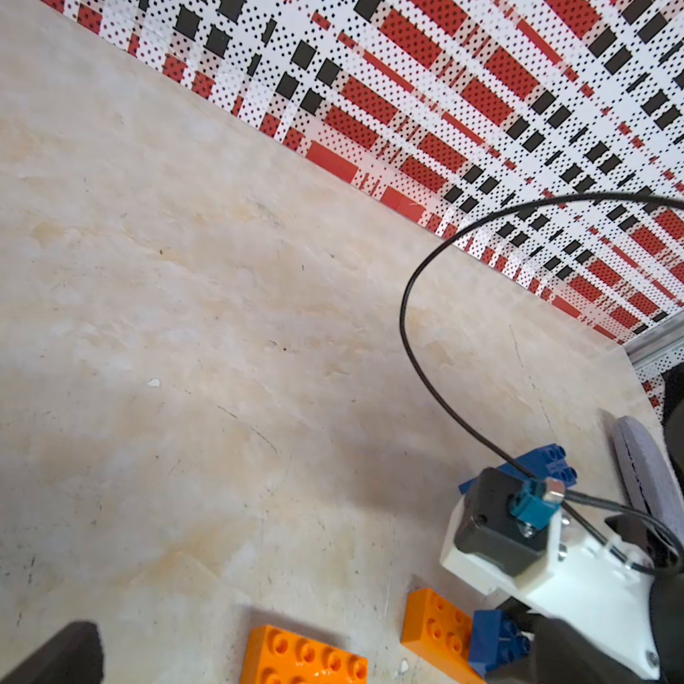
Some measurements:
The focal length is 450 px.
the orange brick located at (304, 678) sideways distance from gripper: left by 5mm
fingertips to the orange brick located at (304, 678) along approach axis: 74mm
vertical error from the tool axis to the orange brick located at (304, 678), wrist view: down by 129mm
